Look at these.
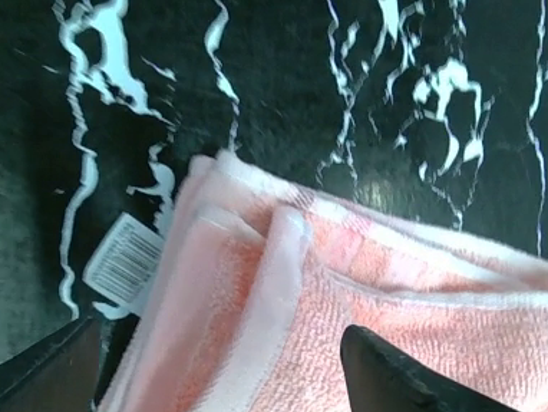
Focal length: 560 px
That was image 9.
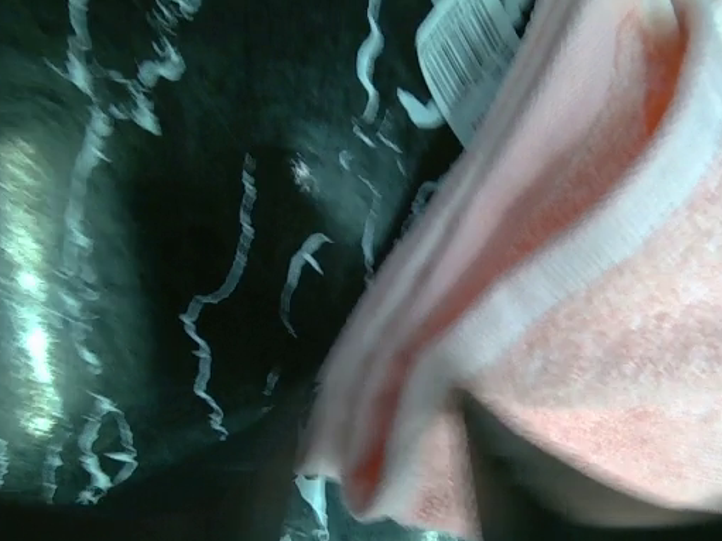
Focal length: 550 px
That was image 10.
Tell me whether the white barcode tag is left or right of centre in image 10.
Right.

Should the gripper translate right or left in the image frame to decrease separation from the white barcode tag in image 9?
Left.

